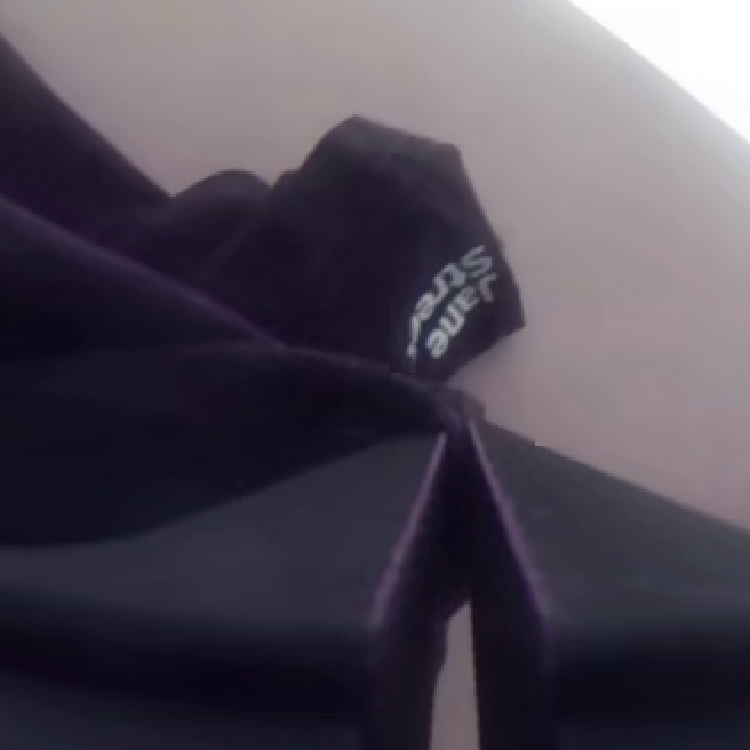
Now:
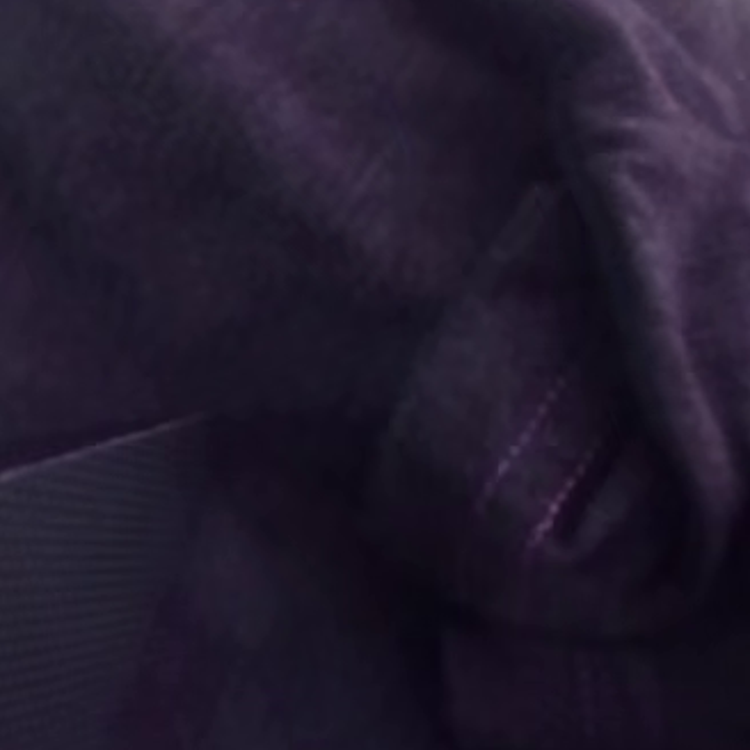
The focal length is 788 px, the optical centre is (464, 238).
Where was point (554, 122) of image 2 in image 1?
out of view
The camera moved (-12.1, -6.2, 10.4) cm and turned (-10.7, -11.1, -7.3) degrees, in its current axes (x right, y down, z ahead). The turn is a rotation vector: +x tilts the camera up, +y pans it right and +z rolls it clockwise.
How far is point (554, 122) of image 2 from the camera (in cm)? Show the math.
Match in image 1: out of view, so can't triangulate
Depth ≈ 9.9 cm
